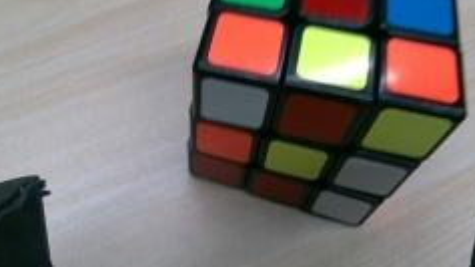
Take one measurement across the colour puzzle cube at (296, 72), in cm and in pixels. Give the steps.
Actual size ≈ 5.5 cm
Edge pixels: (193, 67), (461, 81)
Apparent size = sqrt((461 - 193)^2 + (81 - 67)^2) = 268 px
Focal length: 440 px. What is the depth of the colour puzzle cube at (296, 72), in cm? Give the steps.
Depth = focal length * actual size / apparent size = 440 * 5.5 / 268 = 9.0 cm
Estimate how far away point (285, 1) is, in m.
0.10
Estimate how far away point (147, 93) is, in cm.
15.7
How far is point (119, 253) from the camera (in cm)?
13.0
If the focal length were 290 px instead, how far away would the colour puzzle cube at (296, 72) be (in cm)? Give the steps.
Depth = focal length * actual size / apparent size = 290 * 5.5 / 268 = 6.0 cm
